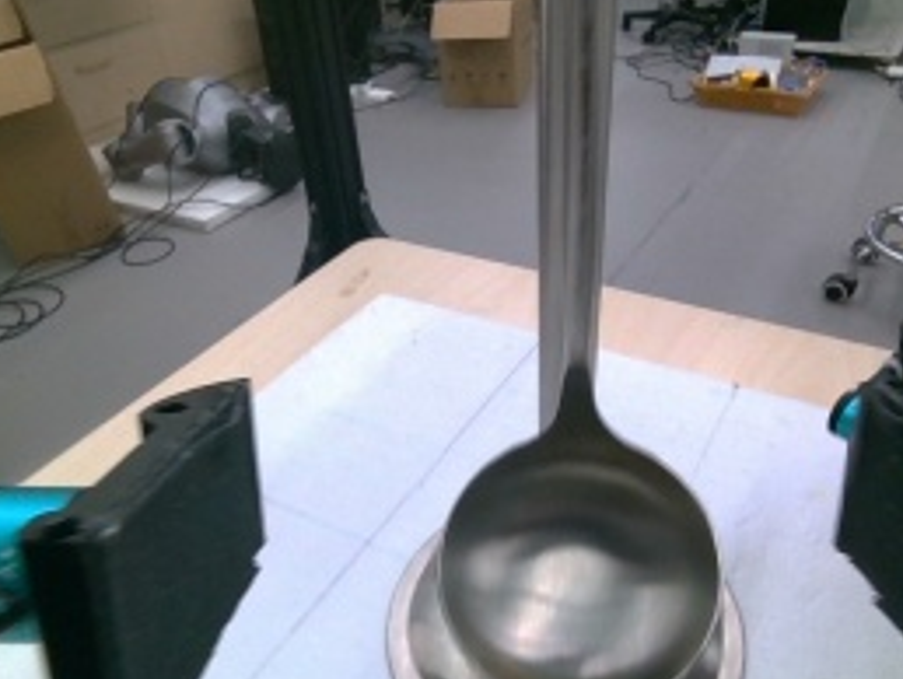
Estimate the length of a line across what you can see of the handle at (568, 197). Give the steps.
Real span: about 1.7 cm
Edges: (540, 197), (603, 197)
Span in pixels = 603 - 540 = 63 px
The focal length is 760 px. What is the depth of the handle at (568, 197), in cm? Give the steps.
Distance = focal length * real span / span in pixels = 760 * 1.7 / 63 = 20.5 cm
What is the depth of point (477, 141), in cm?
255.4
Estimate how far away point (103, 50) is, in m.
2.530
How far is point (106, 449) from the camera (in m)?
0.454
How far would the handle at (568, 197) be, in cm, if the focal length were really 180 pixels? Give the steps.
Distance = focal length * real span / span in pixels = 180 * 1.7 / 63 = 4.9 cm
